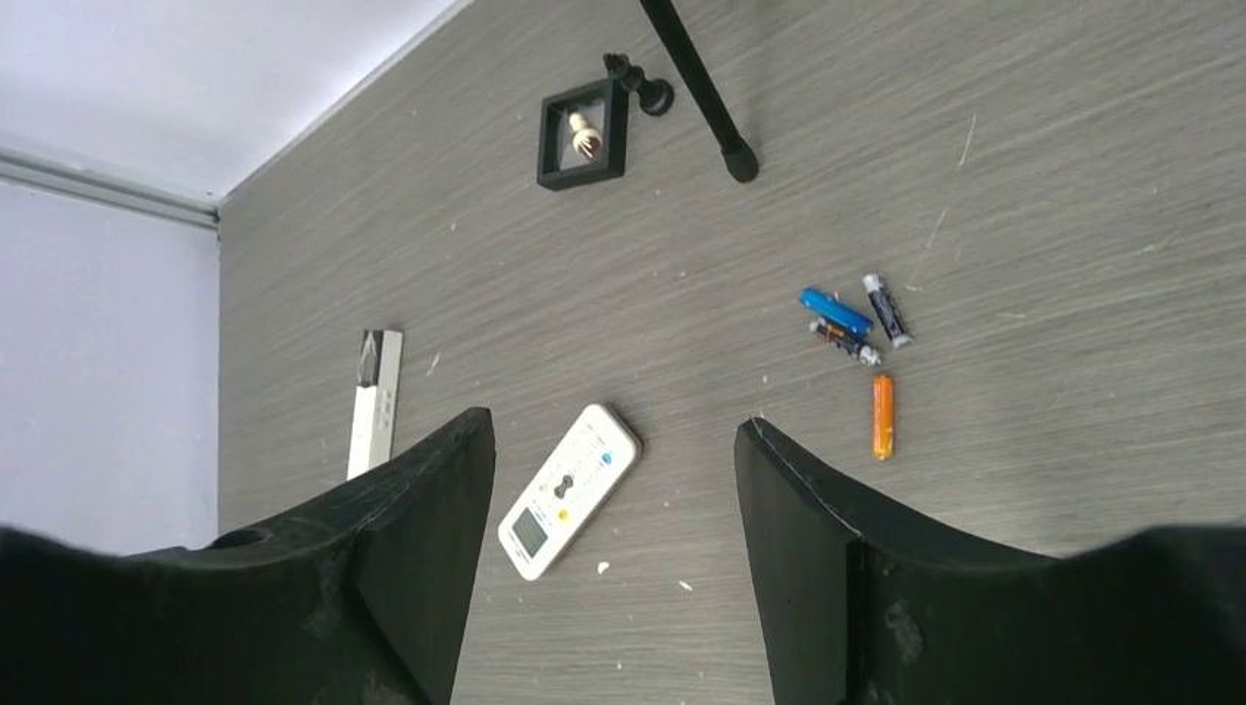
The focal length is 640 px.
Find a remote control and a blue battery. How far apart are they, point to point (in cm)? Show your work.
Remote control: pixel (589, 461), depth ≈ 42.0 cm
Blue battery: pixel (816, 300), depth ≈ 35.5 cm
Difference across the image ≈ 16.5 cm
Depth difference = 42.0 - 35.5 = 6.5 cm
Distance = √(difference across the image² + depth difference²) = √(16.5² + 6.5²) = 17.7 cm
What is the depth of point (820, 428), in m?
0.357
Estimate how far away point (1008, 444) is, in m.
0.303
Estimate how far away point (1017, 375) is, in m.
0.304
